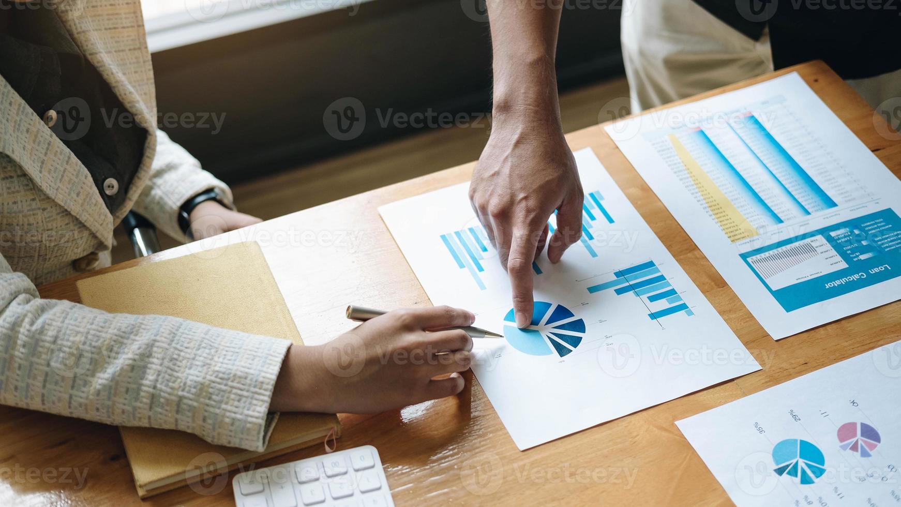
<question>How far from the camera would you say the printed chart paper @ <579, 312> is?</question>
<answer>Approx. 902mm</answer>
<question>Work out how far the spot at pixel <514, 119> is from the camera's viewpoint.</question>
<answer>Approx. 964mm</answer>
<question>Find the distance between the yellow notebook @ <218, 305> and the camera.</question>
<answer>Approx. 886mm</answer>
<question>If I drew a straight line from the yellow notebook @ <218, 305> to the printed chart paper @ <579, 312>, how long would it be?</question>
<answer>Approx. 297mm</answer>
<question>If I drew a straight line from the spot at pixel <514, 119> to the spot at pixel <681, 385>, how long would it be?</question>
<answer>Approx. 278mm</answer>
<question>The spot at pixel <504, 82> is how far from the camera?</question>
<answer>Approx. 978mm</answer>
